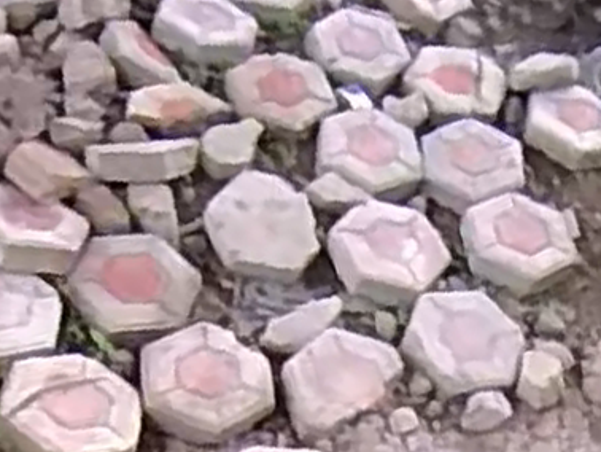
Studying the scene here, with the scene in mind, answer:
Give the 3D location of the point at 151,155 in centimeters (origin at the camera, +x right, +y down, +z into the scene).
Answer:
(-25.5, -12.2, 206.3)

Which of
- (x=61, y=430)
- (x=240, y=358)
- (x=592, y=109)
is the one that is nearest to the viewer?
(x=61, y=430)

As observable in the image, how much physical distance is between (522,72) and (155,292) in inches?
36.22

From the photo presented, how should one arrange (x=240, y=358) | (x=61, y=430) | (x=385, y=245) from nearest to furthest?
(x=61, y=430) < (x=240, y=358) < (x=385, y=245)

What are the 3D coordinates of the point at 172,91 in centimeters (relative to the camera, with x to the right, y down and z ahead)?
(-22.7, -24.0, 213.4)

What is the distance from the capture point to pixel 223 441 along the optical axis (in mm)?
1783

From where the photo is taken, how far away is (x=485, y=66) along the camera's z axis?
2379mm

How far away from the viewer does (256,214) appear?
2065 millimetres

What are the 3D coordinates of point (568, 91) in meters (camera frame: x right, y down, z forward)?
(0.529, -0.266, 2.313)

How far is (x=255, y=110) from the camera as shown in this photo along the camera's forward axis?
217.4 cm

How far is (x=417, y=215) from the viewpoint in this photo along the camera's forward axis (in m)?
2.12

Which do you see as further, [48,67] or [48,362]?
[48,67]

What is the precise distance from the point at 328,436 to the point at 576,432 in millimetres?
415

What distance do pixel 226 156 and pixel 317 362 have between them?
452mm

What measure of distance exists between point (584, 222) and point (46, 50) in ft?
3.36

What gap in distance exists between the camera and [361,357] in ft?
6.16

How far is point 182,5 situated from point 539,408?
3.367 ft

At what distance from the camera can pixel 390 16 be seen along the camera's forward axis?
97.89 inches

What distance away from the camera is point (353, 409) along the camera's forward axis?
1.80 m

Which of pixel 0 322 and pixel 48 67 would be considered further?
pixel 48 67

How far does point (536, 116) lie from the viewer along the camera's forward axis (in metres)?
2.29

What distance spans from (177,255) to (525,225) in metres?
0.64

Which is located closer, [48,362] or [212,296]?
[48,362]
